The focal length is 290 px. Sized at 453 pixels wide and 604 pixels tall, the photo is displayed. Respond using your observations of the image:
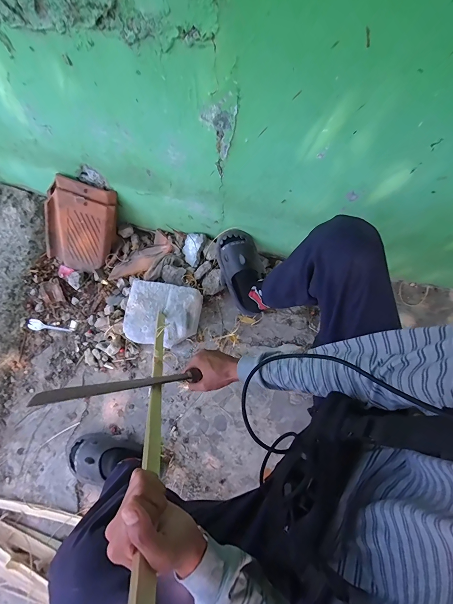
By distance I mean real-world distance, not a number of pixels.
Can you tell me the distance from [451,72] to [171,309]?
31.41 inches

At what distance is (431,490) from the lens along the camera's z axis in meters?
0.337

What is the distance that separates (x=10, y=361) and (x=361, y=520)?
3.606ft

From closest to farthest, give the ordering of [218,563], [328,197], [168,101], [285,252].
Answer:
[218,563] → [168,101] → [328,197] → [285,252]

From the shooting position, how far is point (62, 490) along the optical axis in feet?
2.884

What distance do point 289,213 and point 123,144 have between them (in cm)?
45.3

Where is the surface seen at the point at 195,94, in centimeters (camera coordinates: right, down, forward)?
(-5.8, -38.4, 53.5)

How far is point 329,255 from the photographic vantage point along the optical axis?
1.604 ft

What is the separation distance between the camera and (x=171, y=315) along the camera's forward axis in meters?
0.927

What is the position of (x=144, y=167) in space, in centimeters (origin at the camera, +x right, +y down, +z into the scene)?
(-21.5, -35.3, 76.2)

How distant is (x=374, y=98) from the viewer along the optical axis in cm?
47.1

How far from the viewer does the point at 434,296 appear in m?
0.945

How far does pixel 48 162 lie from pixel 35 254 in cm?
34.8

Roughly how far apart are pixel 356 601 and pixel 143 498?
1.023 feet

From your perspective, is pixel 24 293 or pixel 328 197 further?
pixel 24 293

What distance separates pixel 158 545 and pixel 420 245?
864mm

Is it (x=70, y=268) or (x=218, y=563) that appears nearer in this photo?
(x=218, y=563)

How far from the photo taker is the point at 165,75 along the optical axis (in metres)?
0.515

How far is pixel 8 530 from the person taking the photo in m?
0.829

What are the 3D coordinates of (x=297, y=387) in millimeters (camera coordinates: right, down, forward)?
(130, 157, 534)

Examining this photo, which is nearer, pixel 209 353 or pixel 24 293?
pixel 209 353

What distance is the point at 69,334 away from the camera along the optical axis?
3.327 feet

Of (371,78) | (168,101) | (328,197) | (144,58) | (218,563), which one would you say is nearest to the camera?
(218,563)
